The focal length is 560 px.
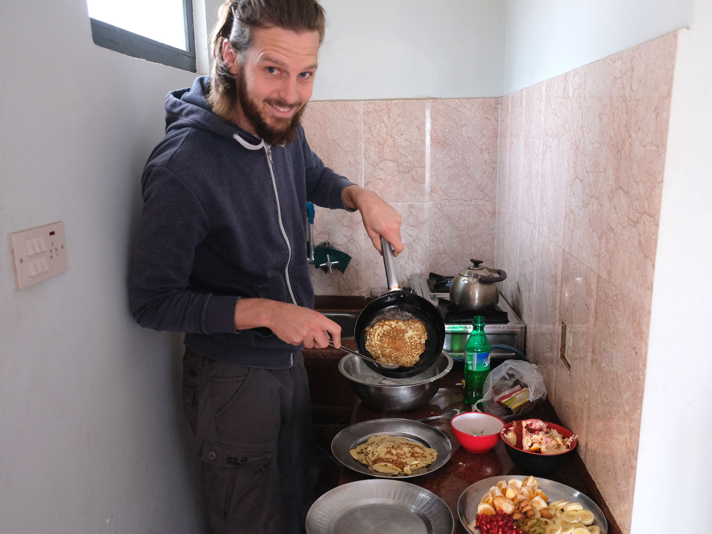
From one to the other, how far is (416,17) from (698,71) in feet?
5.66

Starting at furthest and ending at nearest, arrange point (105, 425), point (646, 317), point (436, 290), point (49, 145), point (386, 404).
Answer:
point (436, 290) → point (386, 404) → point (105, 425) → point (49, 145) → point (646, 317)

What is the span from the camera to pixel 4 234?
3.05 feet

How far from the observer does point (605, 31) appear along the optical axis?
1.09 metres

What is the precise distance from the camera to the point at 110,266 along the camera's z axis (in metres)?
1.29

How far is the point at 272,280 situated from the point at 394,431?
508mm

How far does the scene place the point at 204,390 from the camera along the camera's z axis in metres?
1.44

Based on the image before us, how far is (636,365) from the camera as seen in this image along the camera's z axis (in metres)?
0.93

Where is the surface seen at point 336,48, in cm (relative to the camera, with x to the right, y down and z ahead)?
(-8, -93, 236)

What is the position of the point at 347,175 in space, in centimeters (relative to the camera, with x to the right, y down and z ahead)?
(-4, -40, 245)

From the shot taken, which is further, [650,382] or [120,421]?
[120,421]

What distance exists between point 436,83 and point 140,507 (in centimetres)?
189

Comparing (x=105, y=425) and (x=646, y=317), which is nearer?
(x=646, y=317)

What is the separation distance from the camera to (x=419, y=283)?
2.36m

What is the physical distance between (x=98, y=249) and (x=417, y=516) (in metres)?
0.89

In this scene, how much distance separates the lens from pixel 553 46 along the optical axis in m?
1.51

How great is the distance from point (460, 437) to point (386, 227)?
1.86 ft

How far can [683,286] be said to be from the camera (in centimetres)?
86

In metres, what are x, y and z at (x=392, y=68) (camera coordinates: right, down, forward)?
(0.15, -0.84, 2.37)

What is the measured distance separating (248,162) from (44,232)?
19.4 inches

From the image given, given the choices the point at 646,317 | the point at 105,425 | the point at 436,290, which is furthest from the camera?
the point at 436,290

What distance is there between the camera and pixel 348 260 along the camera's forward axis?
8.09 feet

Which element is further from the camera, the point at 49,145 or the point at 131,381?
the point at 131,381
